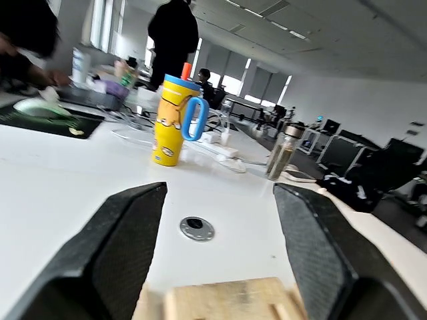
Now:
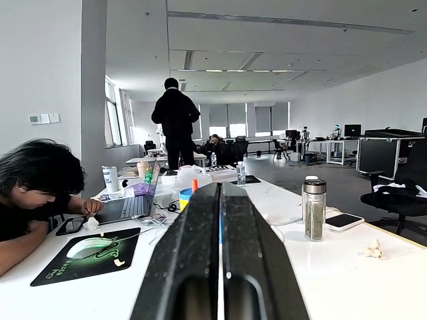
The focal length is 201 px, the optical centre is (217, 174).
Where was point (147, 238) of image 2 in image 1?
[111, 126]
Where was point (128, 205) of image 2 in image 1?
[95, 96]
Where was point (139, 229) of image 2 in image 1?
[103, 117]
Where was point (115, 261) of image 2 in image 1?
[71, 129]
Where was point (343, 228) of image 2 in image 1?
[297, 179]
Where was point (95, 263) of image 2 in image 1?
[46, 124]
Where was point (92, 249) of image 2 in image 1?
[46, 111]
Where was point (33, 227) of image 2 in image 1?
out of view
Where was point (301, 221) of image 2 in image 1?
[264, 166]
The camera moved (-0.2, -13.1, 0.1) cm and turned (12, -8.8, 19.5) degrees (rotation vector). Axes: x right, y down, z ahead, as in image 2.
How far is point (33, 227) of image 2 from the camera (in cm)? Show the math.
In image 1: out of view, so can't triangulate
Estimated depth ~ 74.2 cm
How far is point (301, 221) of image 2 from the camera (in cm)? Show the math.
In image 1: (264, 166)
Lens distortion: small
Without the rotation = (264, 166) rotated by (-12, 8.8, -19.5) degrees = (299, 187)
Parallax in y = 187 - 221 = -34 px
Pixels from centre = 187 - 174 = 13 px
Depth = (focal length * move down - pixels from centre * move ahead) / parallax = (201 * (-13.1) - 13 * 0.1) / (-34) = (-2633.1 - 1.3) / (-34) = -2634.4 / (-34) = 77.5 cm
